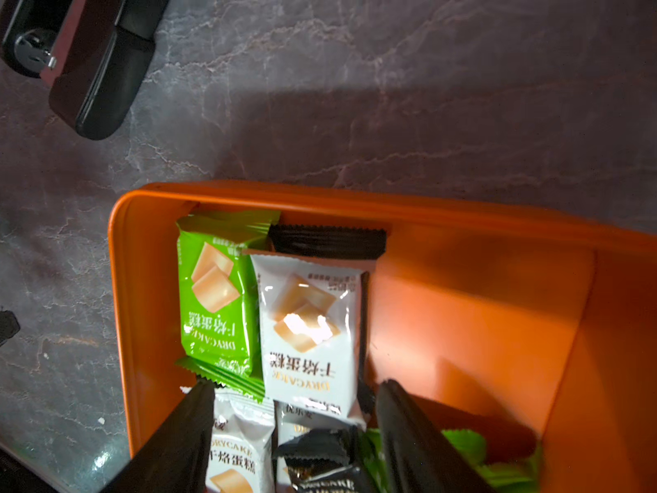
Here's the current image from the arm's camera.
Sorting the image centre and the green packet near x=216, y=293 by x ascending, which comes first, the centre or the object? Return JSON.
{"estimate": "the object"}
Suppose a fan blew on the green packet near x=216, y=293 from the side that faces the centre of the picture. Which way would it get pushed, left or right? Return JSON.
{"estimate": "left"}
